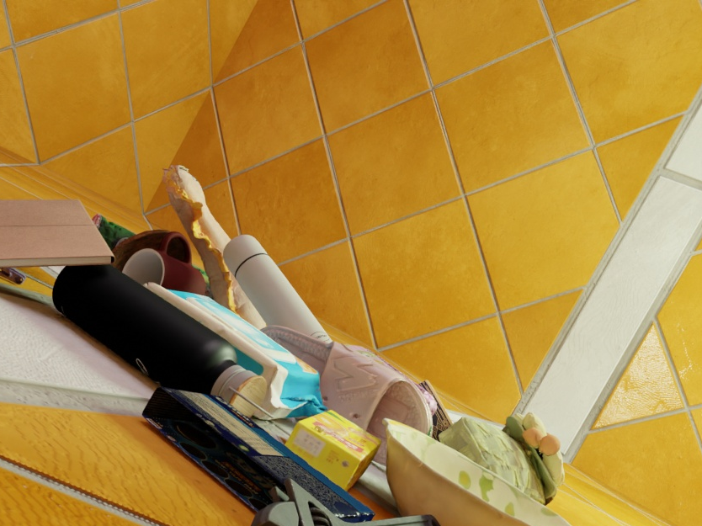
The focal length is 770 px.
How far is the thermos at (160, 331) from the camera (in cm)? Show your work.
Opposite edges: (56, 278), (269, 417)
Actual size across the view ≈ 21.2 cm
Size in the image = √((269 − 56)² + (417 − 278)²) = 254 px
Depth = focal length × actual size / size in the image = 770 × 21.2 / 254 = 64.3 cm
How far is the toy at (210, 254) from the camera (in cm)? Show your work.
Opposite edges: (176, 164), (245, 320)
Actual size across the view ≈ 22.6 cm
Size in the image = √((245 − 176)² + (320 − 164)²) = 171 px
Depth = focal length × actual size / size in the image = 770 × 22.6 / 171 = 101.8 cm
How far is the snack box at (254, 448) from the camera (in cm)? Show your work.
Opposite edges: (169, 388), (345, 521)
Actual size across the view ≈ 14.6 cm
Size in the image = √((345 − 169)² + (521 − 388)²) = 221 px
Depth = focal length × actual size / size in the image = 770 × 14.6 / 221 = 50.9 cm
